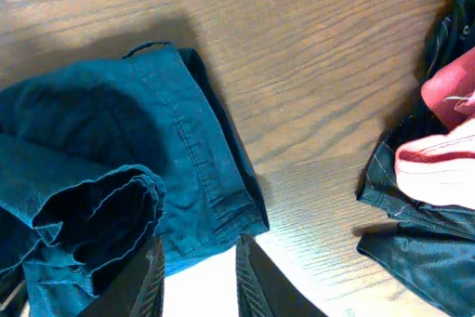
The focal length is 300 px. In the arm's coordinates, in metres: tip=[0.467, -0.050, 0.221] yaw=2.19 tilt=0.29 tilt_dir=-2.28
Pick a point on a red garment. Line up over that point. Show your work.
Red garment: pixel (445, 164)
Going straight down, the gripper lands at: (213, 152)
Offset right in the picture: about 0.198 m
Offset up in the picture: about -0.002 m
Picture right, in the arm's axes = (cos(yaw), sin(yaw)) = (cos(2.19), sin(2.19)) = (-0.580, 0.814)
Picture up, in the arm's axes = (-sin(yaw), cos(yaw)) = (-0.814, -0.580)
Move = offset right * picture right + offset up * picture up = 0.198 * (-0.580, 0.814) + (-0.002) * (-0.814, -0.580) = (-0.113, 0.162) m
Target = tip + move = (0.467, -0.050) + (-0.113, 0.162) = (0.354, 0.112) m
Distance to move = sqrt((-0.113)^2 + 0.162^2) = 0.198 m
Lined up already (within 0.02 m)? 0.198 >= 0.02, so no
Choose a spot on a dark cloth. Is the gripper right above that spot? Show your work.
Dark cloth: pixel (437, 253)
Going straight down, the gripper lands at: (213, 152)
Offset right in the picture: about 0.235 m
Offset up in the picture: about -0.106 m
Picture right, in the arm's axes = (cos(yaw), sin(yaw)) = (cos(2.19), sin(2.19)) = (-0.580, 0.814)
Picture up, in the arm's axes = (-sin(yaw), cos(yaw)) = (-0.814, -0.580)
Move = offset right * picture right + offset up * picture up = 0.235 * (-0.580, 0.814) + (-0.106) * (-0.814, -0.580) = (-0.050, 0.253) m
Target = tip + move = (0.467, -0.050) + (-0.050, 0.253) = (0.417, 0.203) m
Distance to move = sqrt((-0.050)^2 + 0.253^2) = 0.258 m
Lined up (within 0.02 m)? 0.258 >= 0.02, so no
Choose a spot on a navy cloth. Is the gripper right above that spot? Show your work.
Navy cloth: pixel (82, 149)
Going straight down, the gripper lands at: (213, 152)
Offset right in the picture: about -0.128 m
Offset up in the picture: about 0.003 m
Picture right, in the arm's axes = (cos(yaw), sin(yaw)) = (cos(2.19), sin(2.19)) = (-0.580, 0.814)
Picture up, in the arm's axes = (-sin(yaw), cos(yaw)) = (-0.814, -0.580)
Move = offset right * picture right + offset up * picture up = -0.128 * (-0.580, 0.814) + 0.003 * (-0.814, -0.580) = (0.072, -0.106) m
Target = tip + move = (0.467, -0.050) + (0.072, -0.106) = (0.539, -0.156) m
Distance to move = sqrt(0.072^2 + (-0.106)^2) = 0.128 m
Lined up (within 0.02 m)? 0.128 >= 0.02, so no
